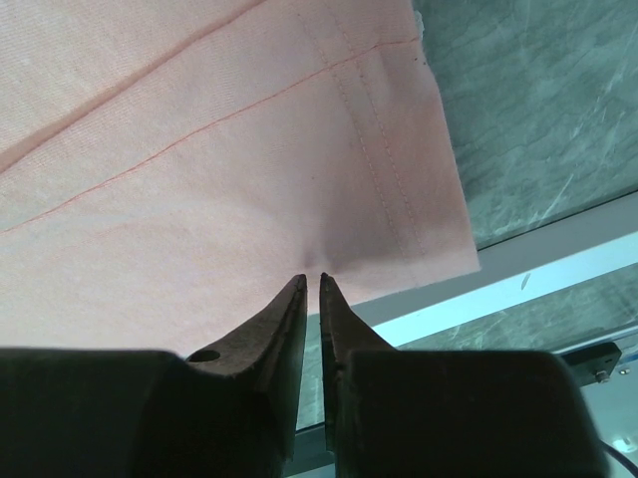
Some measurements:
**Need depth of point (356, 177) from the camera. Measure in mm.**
I'd estimate 138 mm.

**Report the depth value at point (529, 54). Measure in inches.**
4.7 in from the camera.

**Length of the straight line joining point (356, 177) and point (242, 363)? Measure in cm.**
Roughly 8.4 cm in a straight line.

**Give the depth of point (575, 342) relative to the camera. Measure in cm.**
Maybe 30.1 cm.

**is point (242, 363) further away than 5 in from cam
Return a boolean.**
false

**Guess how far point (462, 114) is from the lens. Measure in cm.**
Estimated at 13.0 cm.

